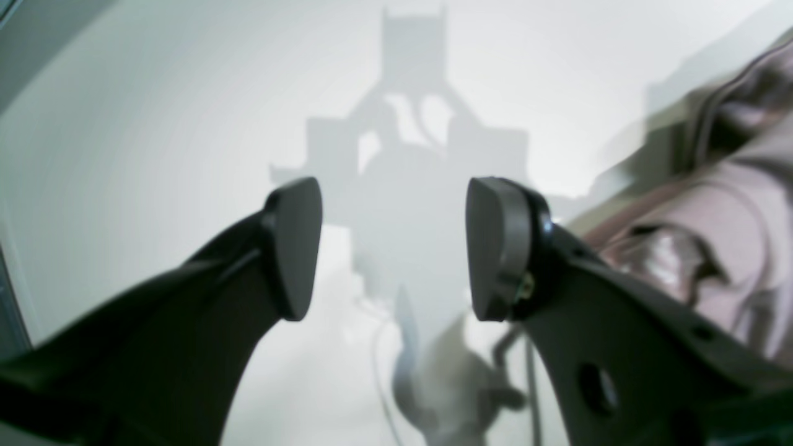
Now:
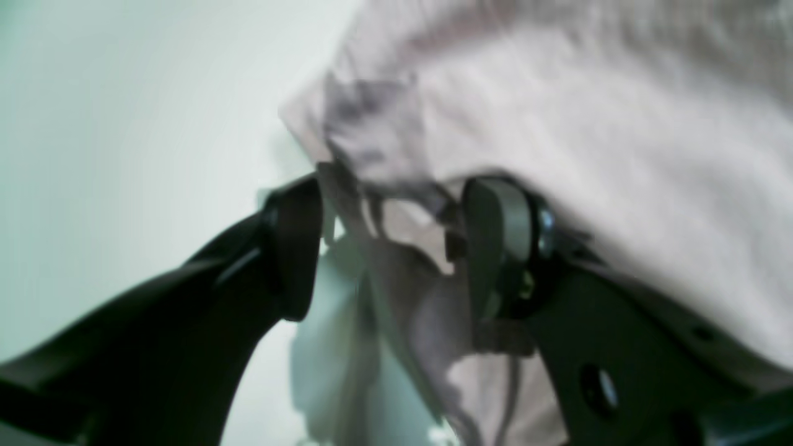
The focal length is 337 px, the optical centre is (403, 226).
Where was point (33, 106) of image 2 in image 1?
[197, 234]
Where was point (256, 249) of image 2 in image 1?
on the gripper
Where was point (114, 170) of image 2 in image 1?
hidden
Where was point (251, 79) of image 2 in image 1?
[375, 247]
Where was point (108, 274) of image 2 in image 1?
[260, 366]
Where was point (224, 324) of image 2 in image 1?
on the gripper
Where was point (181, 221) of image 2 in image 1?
[317, 341]
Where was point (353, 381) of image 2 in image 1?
out of view
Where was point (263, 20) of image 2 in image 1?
[385, 202]
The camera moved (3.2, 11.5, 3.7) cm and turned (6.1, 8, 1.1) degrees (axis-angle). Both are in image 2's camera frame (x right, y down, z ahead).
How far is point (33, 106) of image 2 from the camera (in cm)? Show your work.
Same point in image 1: (197, 234)
Lens distortion: too large to triangulate
Depth by eye: about 21.0 cm
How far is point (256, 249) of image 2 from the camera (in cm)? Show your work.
Same point in image 1: it moves with the camera, so can't triangulate
Depth by eye: about 7.9 cm
